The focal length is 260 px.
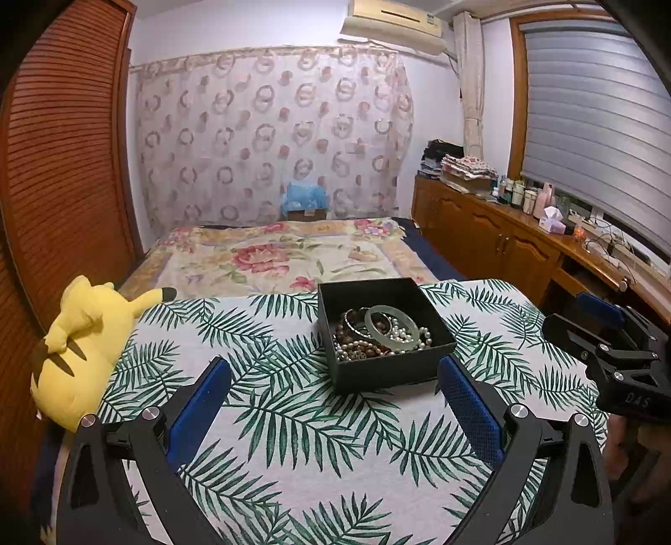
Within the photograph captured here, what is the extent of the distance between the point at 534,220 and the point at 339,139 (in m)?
1.54

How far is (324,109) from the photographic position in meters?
1.68

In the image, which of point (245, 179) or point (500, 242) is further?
point (245, 179)

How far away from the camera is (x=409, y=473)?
0.18 metres

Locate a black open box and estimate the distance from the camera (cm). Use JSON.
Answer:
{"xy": [392, 369], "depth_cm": 23.8}

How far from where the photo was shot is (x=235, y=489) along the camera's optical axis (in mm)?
156

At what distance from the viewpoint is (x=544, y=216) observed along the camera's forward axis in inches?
40.01

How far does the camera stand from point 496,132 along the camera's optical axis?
1.49 metres

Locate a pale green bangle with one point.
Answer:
(389, 328)

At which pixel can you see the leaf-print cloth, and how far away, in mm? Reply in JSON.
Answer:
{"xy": [293, 419], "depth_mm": 224}

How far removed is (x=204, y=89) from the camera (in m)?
1.35

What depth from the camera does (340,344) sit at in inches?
11.23

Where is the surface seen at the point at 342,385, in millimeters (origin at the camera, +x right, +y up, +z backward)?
(7, -98, -239)

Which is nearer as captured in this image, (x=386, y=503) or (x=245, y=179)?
(x=386, y=503)

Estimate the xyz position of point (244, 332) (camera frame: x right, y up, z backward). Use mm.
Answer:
(-119, -61, -319)

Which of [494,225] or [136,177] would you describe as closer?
[494,225]

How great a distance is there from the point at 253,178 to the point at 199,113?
2.411 ft

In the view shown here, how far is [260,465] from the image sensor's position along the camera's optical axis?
17.9cm

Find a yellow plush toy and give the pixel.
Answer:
[79,348]

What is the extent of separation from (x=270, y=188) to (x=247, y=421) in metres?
1.99

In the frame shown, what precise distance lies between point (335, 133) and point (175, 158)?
1.31 metres

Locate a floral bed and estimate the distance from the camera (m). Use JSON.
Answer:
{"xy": [285, 255], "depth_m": 1.139}
